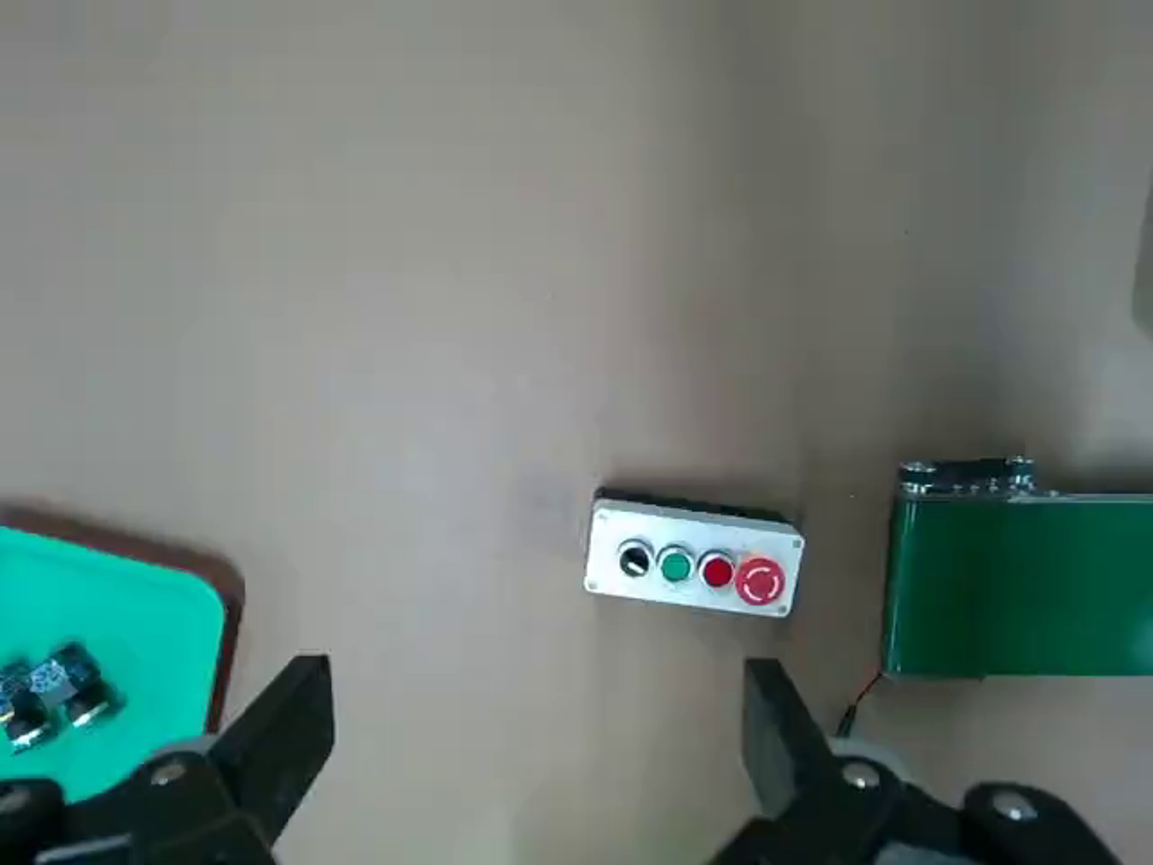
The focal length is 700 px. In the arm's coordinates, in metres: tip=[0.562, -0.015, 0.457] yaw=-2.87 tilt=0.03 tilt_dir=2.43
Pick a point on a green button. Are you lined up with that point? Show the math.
Green button: pixel (674, 563)
Spot straight below the gripper: (569, 419)
Error right in the picture ≈ 0.084 m
Error up in the picture ≈ -0.105 m
Picture right, in the arm's axes = (cos(yaw), sin(yaw)) = (cos(-2.87), sin(-2.87)) = (-0.963, -0.268)
Picture up, in the arm's axes = (-sin(yaw), cos(yaw)) = (0.268, -0.963)
Move = error right × picture right + error up × picture up = 0.084 × (-0.963, -0.268) + (-0.105) × (0.268, -0.963) = (-0.109, 0.079) m
Goal = tip + move = (0.562, -0.015) + (-0.109, 0.079) = (0.453, 0.064) m
Length of the move = √((-0.109)² + 0.079²) = 0.135 m
Lined up (within 0.02 m)? 0.135 ≥ 0.02, so no
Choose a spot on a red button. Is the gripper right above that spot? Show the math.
Red button: pixel (759, 575)
Spot straight below the gripper: (569, 419)
Error right in the picture ≈ 0.150 m
Error up in the picture ≈ -0.113 m
Picture right, in the arm's axes = (cos(yaw), sin(yaw)) = (cos(-2.87), sin(-2.87)) = (-0.963, -0.268)
Picture up, in the arm's axes = (-sin(yaw), cos(yaw)) = (0.268, -0.963)
Move = error right × picture right + error up × picture up = 0.150 × (-0.963, -0.268) + (-0.113) × (0.268, -0.963) = (-0.175, 0.069) m
Goal = tip + move = (0.562, -0.015) + (-0.175, 0.069) = (0.387, 0.054) m
Length of the move = √((-0.175)² + 0.069²) = 0.188 m
Lined up (within 0.02 m)? 0.188 ≥ 0.02, so no
